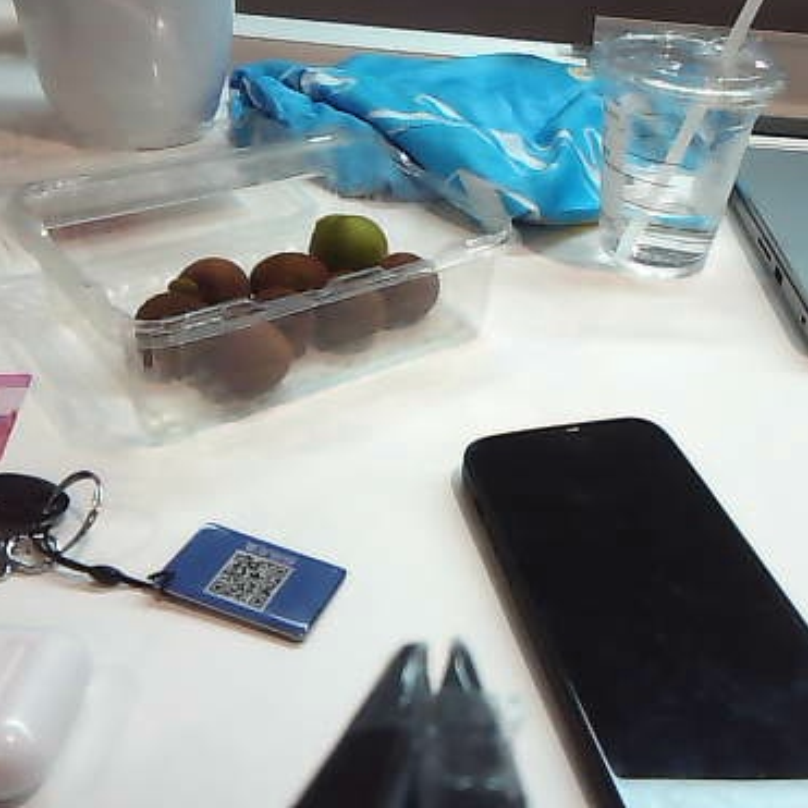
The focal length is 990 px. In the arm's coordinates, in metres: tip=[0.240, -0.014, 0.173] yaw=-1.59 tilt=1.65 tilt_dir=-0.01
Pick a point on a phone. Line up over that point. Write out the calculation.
Phone: pixel (676, 615)
Spot straight below the gripper: below the picture
Offset right in the picture ≈ 0.064 m
Offset up in the picture ≈ 0.159 m
Picture right, in the arm's axes = (cos(yaw), sin(yaw)) = (cos(-1.59), sin(-1.59)) = (-0.019, -1.000)
Picture up, in the arm's axes = (-sin(yaw), cos(yaw)) = (1.000, -0.019)
Move = offset right * picture right + offset up * picture up = 0.064 * (-0.019, -1.000) + 0.159 * (1.000, -0.019) = (0.158, -0.067) m
New position = tip + move = (0.240, -0.014) + (0.158, -0.067) = (0.398, -0.081) m
Length of the move = sqrt(0.158^2 + (-0.067)^2) = 0.172 m
Lined up before the move (within 0.02 m)? 0.172 >= 0.02, so no
